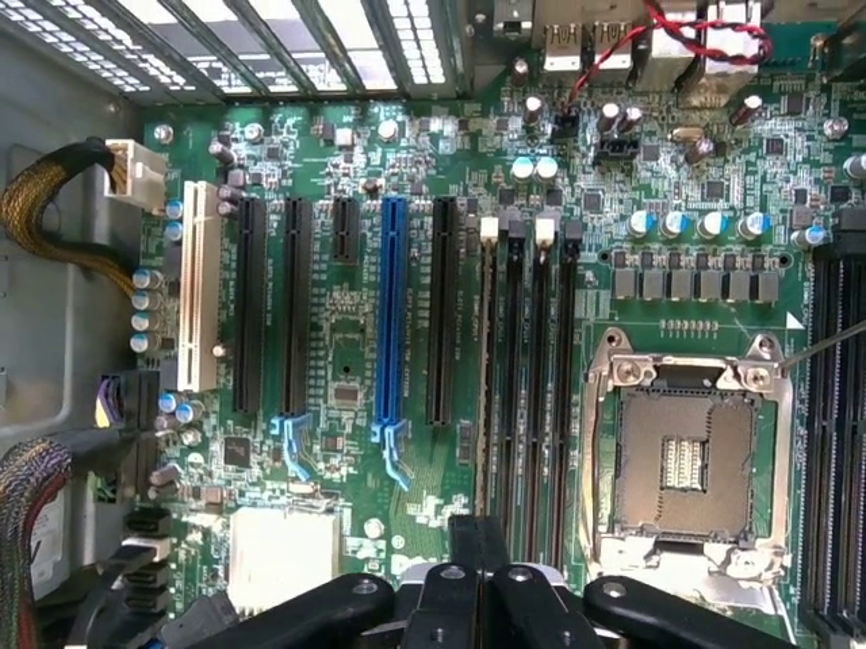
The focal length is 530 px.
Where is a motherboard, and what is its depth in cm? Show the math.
Location: (501, 304)
Endpoints: (136, 315), (815, 335)
Span in pixels = sqrt((815 - 136)**2 + (335 - 315)**2) = 679 px
True span ~ 27.2 cm
Depth = focal length * true span / span in pixels = 530 * 27.2 / 679 = 21.2 cm
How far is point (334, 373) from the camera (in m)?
0.22
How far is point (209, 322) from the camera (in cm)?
22.2
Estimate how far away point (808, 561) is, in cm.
19.8
